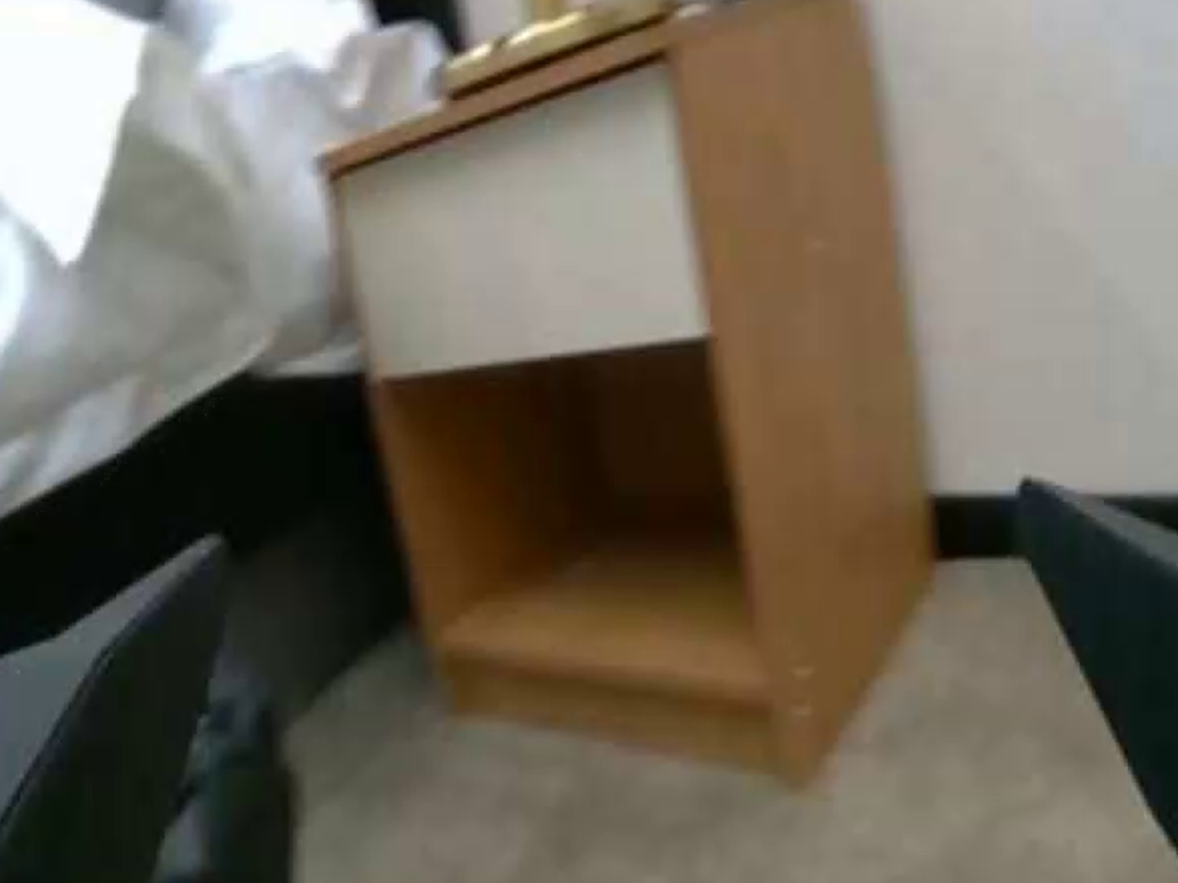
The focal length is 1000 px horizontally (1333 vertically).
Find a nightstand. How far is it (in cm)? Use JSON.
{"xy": [627, 279], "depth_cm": 71.9}
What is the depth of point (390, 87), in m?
1.069
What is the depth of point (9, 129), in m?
0.700
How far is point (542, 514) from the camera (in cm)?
108.5
